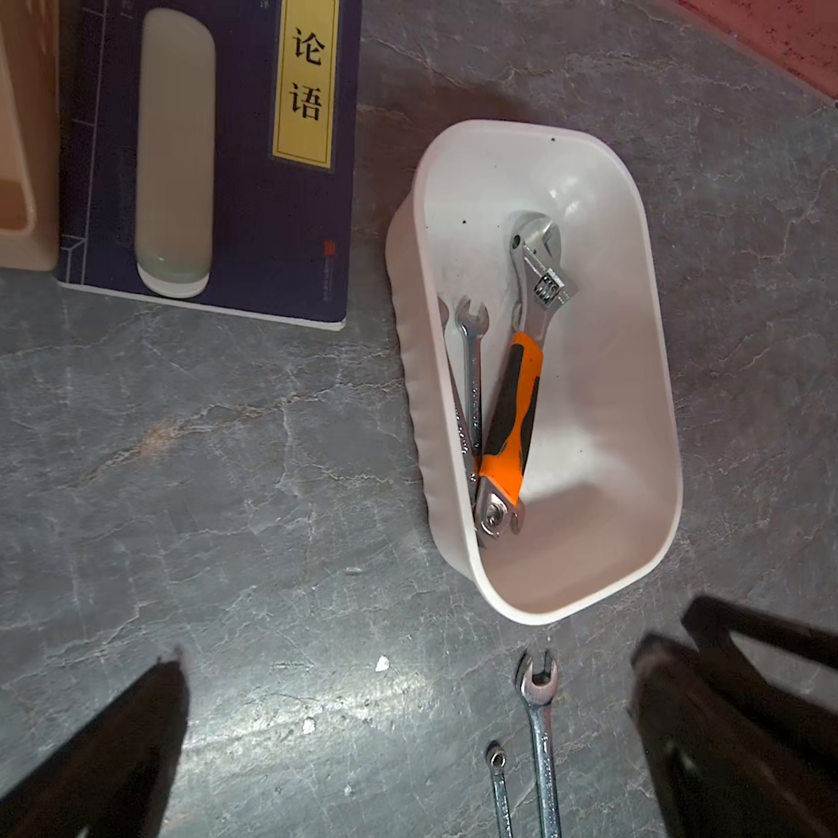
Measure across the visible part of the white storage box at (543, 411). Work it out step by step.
Real span ~ 24.6 cm
Opposite edges: (497, 122), (575, 610)
Span in pixels = sqrt((575 - 497)**2 + (610 - 122)**2) = 494 px
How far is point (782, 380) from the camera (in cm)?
47.8
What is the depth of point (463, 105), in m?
0.314
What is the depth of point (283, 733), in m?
0.248
